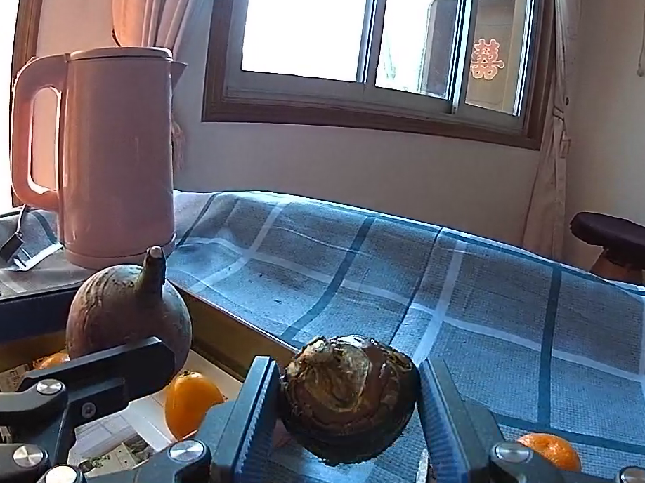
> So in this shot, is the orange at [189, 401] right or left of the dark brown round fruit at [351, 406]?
left
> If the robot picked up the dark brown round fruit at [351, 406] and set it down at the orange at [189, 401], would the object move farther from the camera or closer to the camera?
farther
